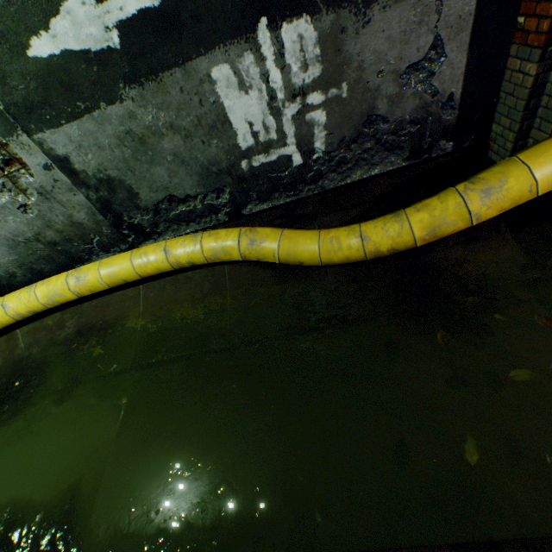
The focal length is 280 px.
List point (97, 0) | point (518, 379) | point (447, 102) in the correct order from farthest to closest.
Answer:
1. point (447, 102)
2. point (97, 0)
3. point (518, 379)

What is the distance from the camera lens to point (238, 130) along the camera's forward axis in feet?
9.27

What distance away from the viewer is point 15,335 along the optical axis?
394 centimetres

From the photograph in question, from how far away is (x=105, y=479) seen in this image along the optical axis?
2.58 meters

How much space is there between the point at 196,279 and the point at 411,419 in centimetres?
279

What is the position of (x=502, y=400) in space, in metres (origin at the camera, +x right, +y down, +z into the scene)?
(1.70, 0.93, 2.07)

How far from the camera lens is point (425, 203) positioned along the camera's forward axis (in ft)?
8.49

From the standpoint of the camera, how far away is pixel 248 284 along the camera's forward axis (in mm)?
3420

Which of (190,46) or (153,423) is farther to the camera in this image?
(153,423)

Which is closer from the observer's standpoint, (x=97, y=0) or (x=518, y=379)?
(x=518, y=379)

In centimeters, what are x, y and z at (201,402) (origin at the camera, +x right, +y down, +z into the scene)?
(-76, 128, 280)

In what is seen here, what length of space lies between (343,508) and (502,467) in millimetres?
1098

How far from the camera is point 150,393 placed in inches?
120

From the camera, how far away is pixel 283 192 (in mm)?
3365

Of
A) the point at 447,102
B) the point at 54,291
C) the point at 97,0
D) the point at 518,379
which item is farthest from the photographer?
the point at 54,291

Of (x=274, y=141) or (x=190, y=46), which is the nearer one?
(x=190, y=46)

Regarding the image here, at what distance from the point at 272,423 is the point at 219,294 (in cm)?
164

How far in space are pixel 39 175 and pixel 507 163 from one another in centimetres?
458

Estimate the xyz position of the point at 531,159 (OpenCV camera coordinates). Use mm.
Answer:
(2058, -940, 2221)

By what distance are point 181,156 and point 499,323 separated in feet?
11.4

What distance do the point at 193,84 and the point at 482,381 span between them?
139 inches

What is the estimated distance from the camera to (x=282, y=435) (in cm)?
237

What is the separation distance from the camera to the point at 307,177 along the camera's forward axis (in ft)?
10.6
